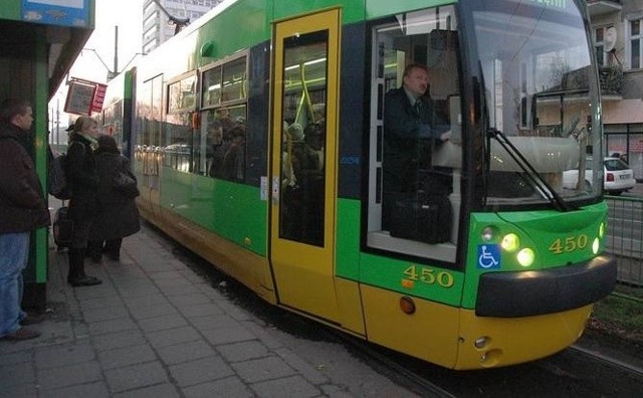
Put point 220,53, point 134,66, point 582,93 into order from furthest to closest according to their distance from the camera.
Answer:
point 134,66 → point 220,53 → point 582,93

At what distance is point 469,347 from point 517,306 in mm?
369

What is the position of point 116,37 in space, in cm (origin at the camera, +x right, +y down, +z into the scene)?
(-1259, -988, 3769)

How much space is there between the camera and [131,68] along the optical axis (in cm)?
1154

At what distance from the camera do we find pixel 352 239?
4.13 metres

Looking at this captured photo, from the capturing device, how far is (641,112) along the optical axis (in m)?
24.3

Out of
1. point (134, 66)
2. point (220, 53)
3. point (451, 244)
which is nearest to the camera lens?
point (451, 244)

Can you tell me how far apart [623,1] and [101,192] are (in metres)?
25.7

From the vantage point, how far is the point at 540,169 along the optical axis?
383cm

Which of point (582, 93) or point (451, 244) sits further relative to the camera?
point (582, 93)

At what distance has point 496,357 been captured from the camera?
12.1 feet

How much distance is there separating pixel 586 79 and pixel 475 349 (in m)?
2.07

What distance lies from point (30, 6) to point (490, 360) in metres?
3.88

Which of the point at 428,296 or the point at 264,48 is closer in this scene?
the point at 428,296

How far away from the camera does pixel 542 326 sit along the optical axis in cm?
374

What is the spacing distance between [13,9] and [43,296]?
2.29 meters

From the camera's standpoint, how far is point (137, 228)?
7184 mm

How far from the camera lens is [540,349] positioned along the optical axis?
3.82 m

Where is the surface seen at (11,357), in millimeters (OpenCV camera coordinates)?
(-2089, 1066, 4145)

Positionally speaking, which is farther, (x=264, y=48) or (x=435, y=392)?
(x=264, y=48)

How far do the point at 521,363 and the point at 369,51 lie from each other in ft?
7.47

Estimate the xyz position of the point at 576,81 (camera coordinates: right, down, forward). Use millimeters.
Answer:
(1747, -803, 4219)

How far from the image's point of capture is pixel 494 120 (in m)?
3.62
